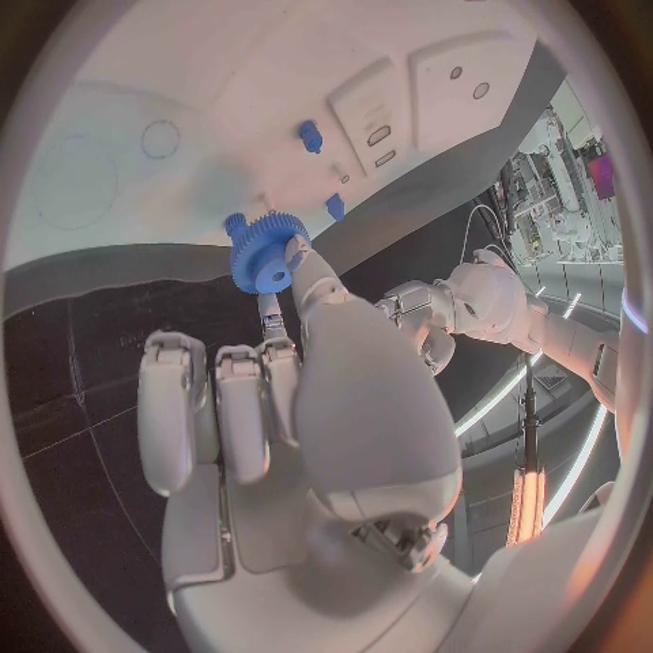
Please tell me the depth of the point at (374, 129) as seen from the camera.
about 12.2cm
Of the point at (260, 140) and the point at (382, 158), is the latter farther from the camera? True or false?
true
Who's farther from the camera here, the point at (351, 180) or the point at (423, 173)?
the point at (423, 173)
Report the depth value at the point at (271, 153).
about 11.7cm
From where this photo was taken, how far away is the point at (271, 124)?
about 9.4cm
